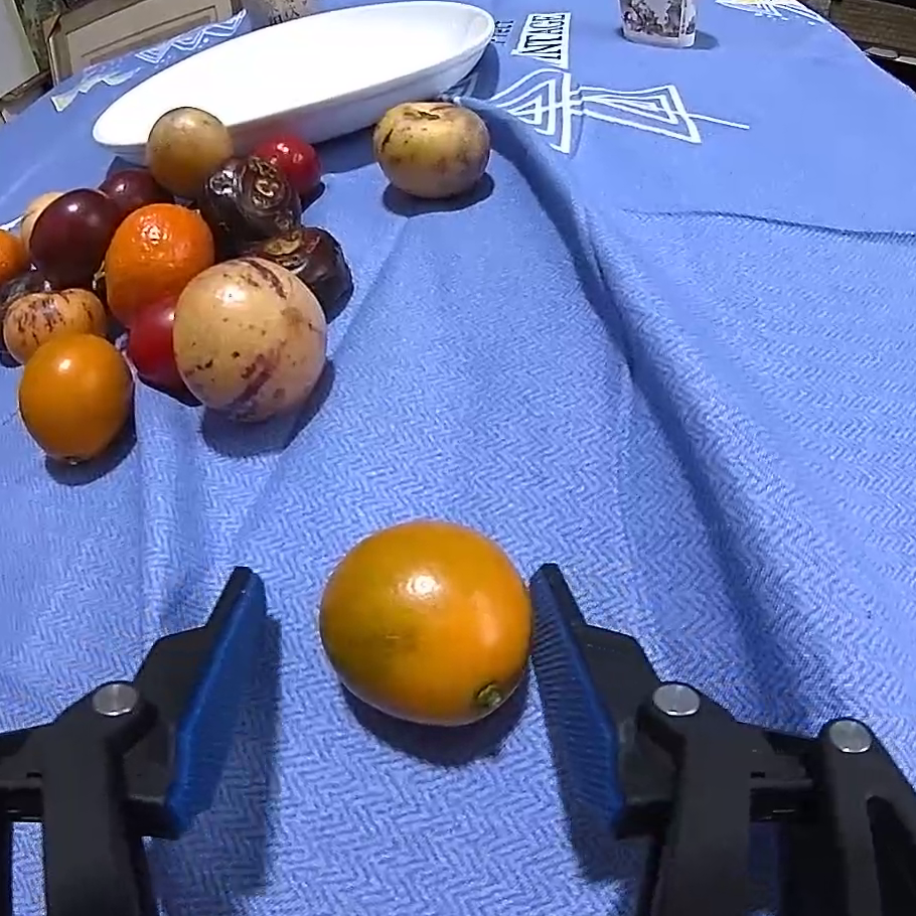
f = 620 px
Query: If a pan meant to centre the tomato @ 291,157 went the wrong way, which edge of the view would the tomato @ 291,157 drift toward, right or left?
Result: left
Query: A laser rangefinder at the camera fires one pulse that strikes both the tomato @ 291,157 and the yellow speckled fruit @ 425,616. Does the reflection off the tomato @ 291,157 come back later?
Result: yes
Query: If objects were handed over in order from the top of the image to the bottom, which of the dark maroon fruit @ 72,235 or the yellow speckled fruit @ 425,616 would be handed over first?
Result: the dark maroon fruit
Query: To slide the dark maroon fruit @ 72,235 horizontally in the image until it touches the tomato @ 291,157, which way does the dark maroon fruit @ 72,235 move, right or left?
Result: right
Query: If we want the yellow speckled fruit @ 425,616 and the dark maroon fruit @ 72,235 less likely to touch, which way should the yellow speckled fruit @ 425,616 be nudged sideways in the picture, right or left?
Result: right
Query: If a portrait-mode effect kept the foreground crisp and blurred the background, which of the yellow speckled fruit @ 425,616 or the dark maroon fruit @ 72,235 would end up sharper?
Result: the yellow speckled fruit
